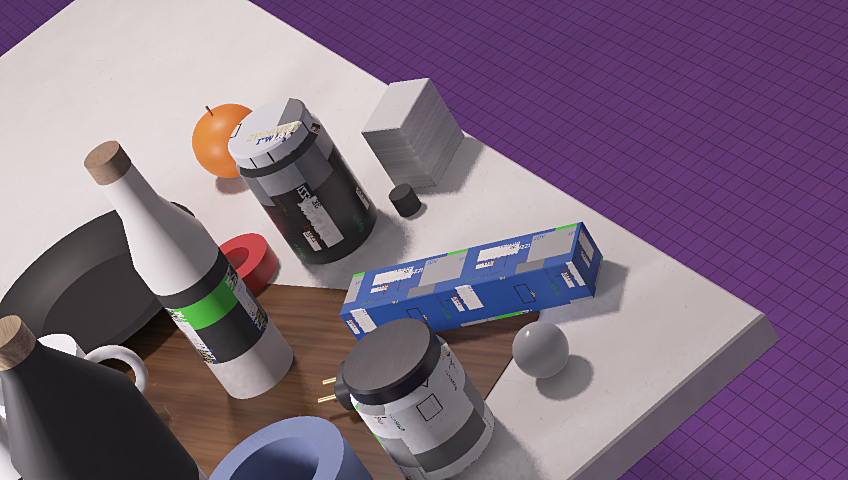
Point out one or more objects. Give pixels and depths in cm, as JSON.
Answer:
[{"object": "bottle", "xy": [193, 279], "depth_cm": 160.0}, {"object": "jar", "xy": [302, 181], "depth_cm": 170.2}]

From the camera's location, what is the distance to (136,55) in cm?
221.7

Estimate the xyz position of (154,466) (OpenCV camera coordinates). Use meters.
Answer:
(-0.163, 0.137, 1.310)

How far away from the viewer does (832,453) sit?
2403 mm

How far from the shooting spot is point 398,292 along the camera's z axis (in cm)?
160.8

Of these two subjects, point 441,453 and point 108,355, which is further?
point 108,355

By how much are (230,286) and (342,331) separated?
104mm

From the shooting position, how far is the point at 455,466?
1.471m

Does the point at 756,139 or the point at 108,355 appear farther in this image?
the point at 756,139

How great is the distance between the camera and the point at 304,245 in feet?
5.712

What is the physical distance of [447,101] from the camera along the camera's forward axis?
3357 mm

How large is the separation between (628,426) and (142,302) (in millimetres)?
556

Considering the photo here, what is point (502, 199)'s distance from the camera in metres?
1.706

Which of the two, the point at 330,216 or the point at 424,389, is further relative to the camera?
the point at 330,216

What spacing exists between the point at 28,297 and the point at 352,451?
0.524 metres

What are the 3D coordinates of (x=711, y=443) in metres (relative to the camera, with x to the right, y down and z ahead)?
(0.334, 0.236, 2.508)

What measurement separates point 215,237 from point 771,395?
0.892 meters

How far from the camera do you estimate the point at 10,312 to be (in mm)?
1908
